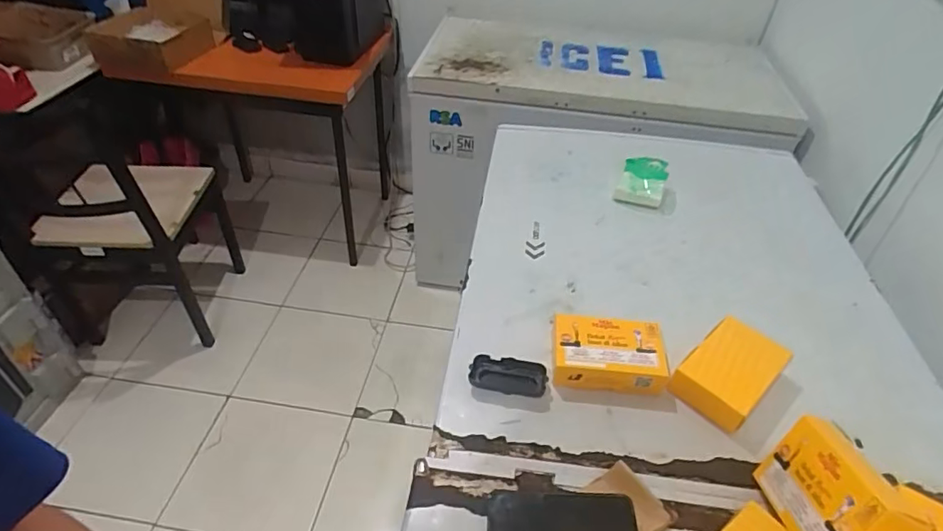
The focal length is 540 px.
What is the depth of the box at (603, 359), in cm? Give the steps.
Endpoints: (552, 351), (668, 360)
Real span ≈ 17.5 cm
Span in pixels = √((668 - 552)² + (360 - 351)²) = 116 px
Depth = focal length × real span / span in pixels = 540 × 17.5 / 116 = 81.5 cm
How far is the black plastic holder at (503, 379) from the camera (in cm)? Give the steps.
Endpoints: (468, 367), (547, 383)
Real span ≈ 11.9 cm
Span in pixels = √((547 - 468)² + (383 - 367)²) = 81 px
Depth = focal length × real span / span in pixels = 540 × 11.9 / 81 = 79.3 cm
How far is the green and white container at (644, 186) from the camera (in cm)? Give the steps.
Endpoints: (647, 156), (636, 205)
Real span ≈ 11.1 cm
Span in pixels = √((647 - 636)² + (205 - 156)²) = 50 px
Depth = focal length × real span / span in pixels = 540 × 11.1 / 50 = 119.9 cm
